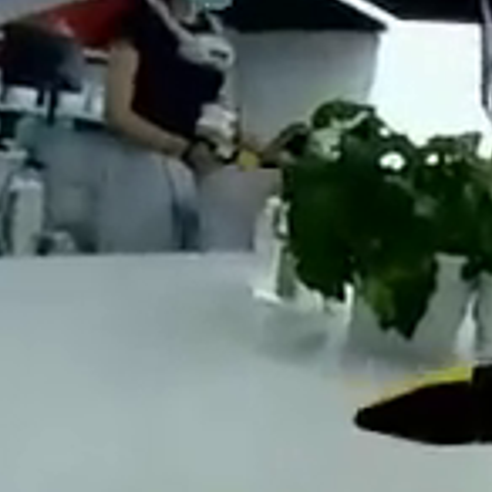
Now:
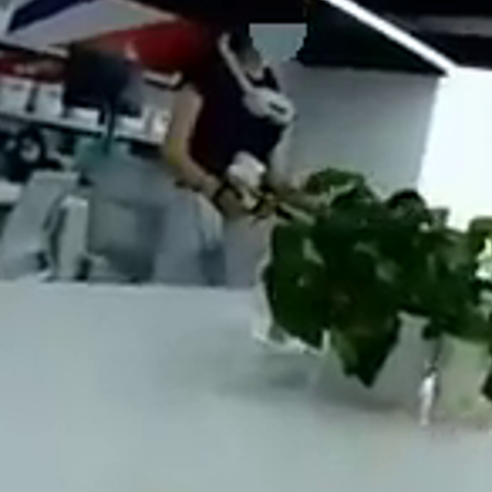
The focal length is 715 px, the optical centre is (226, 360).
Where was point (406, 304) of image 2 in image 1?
[443, 244]
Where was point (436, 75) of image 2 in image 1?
[377, 30]
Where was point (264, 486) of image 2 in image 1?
[343, 466]
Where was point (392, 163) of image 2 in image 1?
hidden
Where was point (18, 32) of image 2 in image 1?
out of view
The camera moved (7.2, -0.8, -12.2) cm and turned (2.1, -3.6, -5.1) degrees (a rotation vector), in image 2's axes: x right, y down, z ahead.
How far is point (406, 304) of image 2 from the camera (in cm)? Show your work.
Match in image 1: (443, 244)
Lens distortion: too large to triangulate
Estimated depth ≈ 85.3 cm
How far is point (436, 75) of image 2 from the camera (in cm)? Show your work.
Match in image 1: (377, 30)
Lens distortion: too large to triangulate
Estimated depth ≈ 555.1 cm
